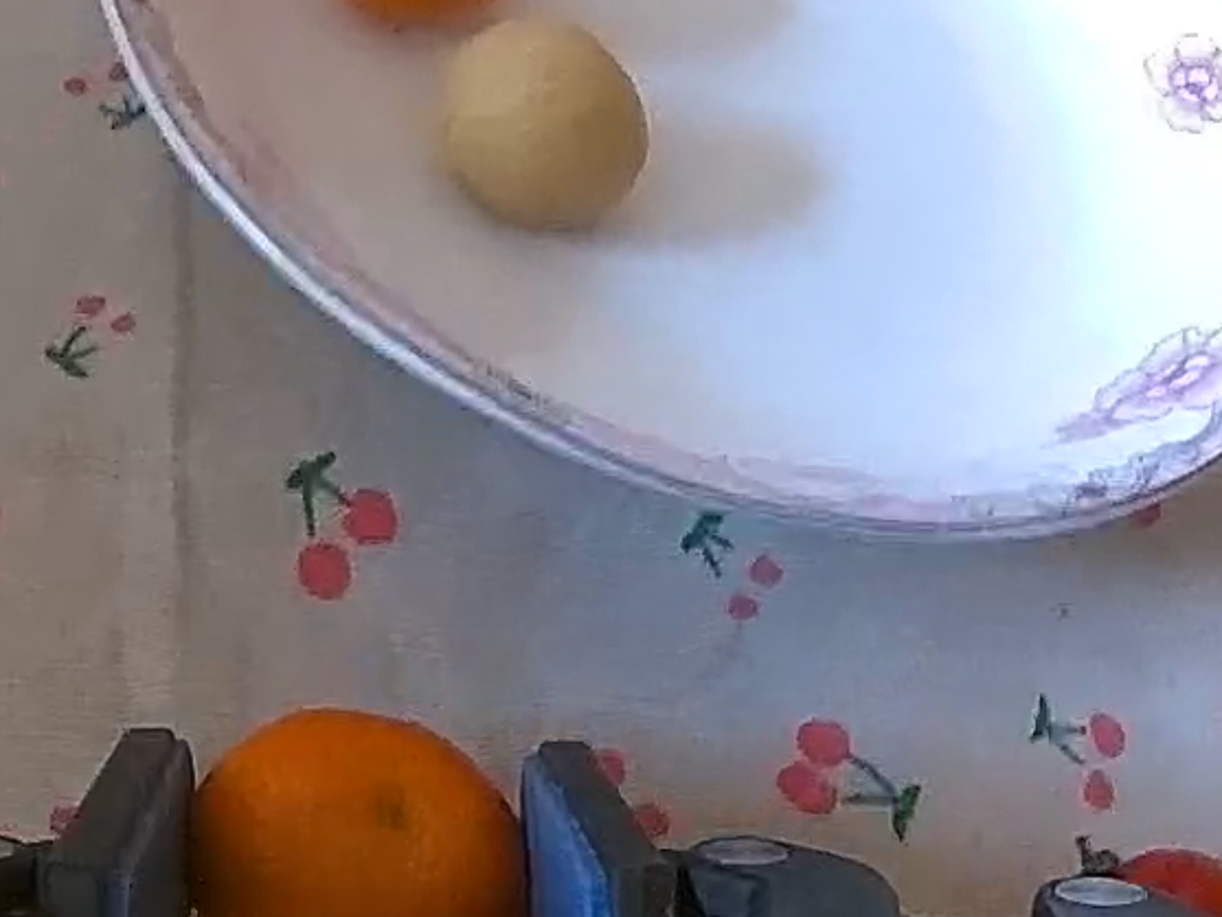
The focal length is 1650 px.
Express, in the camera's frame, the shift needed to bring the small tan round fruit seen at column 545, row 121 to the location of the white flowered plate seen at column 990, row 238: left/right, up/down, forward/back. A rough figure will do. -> right by 3 inches, down by 0 inches and forward by 1 inch
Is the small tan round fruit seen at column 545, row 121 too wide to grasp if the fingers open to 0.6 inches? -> yes
